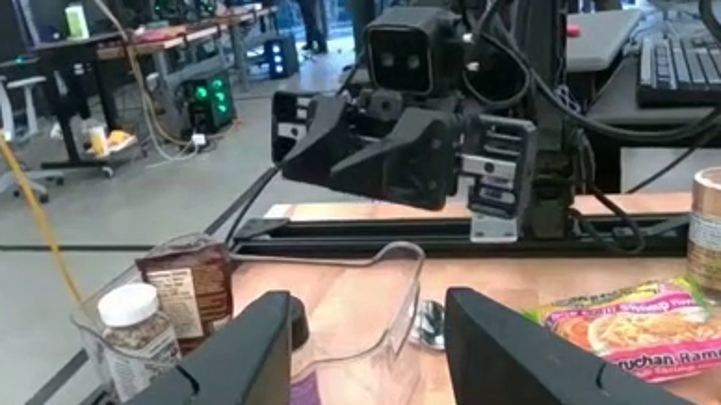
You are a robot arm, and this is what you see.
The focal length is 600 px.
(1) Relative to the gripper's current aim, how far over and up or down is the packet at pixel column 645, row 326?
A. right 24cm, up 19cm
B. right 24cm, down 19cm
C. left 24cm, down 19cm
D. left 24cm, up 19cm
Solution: B.
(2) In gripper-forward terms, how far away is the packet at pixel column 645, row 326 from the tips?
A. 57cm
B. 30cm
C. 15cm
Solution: B.
